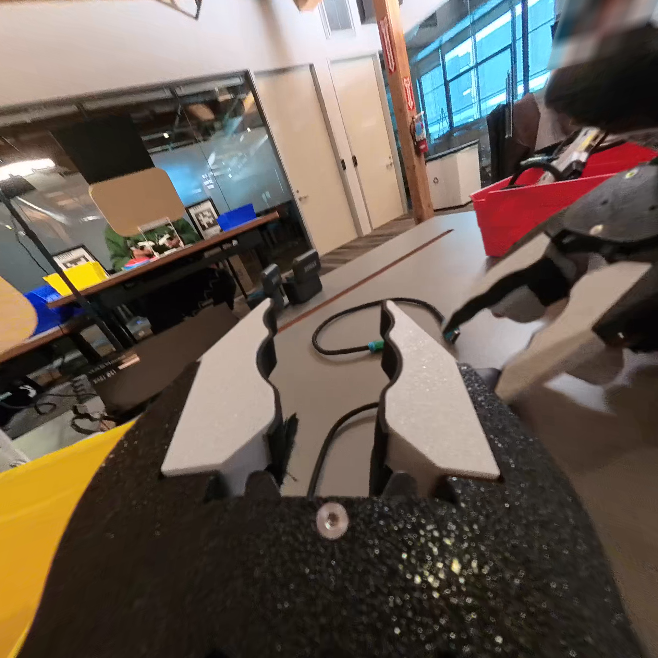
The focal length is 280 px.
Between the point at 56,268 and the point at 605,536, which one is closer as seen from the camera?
the point at 605,536

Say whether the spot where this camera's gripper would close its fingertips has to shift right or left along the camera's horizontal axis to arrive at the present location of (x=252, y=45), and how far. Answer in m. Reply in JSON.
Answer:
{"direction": "left", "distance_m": 0.917}

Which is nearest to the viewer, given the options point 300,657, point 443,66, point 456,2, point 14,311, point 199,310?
point 300,657

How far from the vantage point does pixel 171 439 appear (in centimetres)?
6.7

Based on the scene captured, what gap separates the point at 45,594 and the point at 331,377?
27.5 centimetres

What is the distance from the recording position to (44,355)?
4.250ft

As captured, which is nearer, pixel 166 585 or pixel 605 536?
pixel 166 585

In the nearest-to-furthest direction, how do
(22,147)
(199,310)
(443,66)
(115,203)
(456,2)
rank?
(115,203), (199,310), (22,147), (456,2), (443,66)

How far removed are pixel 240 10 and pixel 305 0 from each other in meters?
0.820

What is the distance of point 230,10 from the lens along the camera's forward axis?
3130 millimetres

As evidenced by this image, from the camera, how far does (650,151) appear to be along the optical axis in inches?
14.87

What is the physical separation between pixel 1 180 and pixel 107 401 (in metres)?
1.268

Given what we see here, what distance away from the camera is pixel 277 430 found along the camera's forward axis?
0.239 ft

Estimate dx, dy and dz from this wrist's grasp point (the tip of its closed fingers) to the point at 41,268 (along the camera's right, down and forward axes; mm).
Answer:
(-2865, -588, 2600)

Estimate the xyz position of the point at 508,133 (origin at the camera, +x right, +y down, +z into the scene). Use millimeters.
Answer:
(1002, -1095, 1544)

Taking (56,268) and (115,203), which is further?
(115,203)

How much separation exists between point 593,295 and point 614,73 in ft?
0.318

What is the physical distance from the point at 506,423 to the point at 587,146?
1.529 ft

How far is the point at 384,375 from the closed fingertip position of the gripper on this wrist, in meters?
0.160

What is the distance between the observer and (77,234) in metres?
2.913

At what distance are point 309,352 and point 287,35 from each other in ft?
16.066

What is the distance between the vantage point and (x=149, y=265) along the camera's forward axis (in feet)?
4.503

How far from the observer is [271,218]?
1.656 m

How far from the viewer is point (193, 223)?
2358 millimetres

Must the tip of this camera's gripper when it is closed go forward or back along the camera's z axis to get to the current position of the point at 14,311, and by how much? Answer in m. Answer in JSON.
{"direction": "forward", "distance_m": 0.168}

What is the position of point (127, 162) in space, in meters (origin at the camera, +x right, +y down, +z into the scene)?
(-0.904, -0.749, 1.239)

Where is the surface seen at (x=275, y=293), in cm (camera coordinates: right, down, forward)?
(-10.9, -7.2, 56.1)
